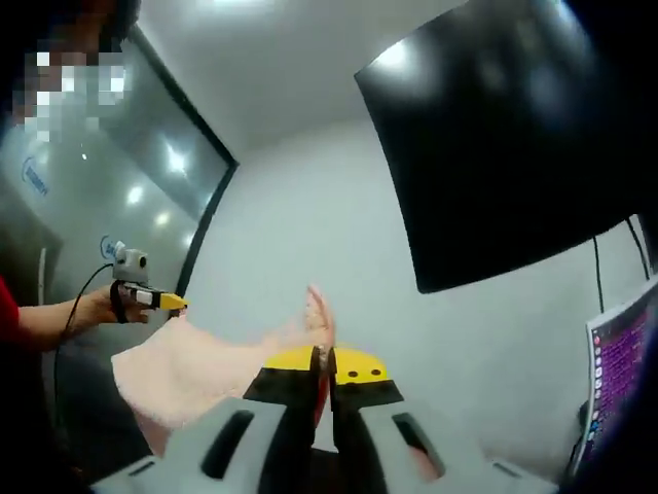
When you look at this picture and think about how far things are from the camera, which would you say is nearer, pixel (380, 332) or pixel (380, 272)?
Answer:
pixel (380, 332)
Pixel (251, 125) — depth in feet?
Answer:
4
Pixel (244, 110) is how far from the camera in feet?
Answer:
4
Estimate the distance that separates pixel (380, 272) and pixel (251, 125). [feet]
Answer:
4
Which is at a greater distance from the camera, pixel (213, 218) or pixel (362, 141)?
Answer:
pixel (213, 218)
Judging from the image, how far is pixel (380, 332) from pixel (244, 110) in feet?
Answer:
5
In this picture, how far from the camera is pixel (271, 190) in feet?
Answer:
4
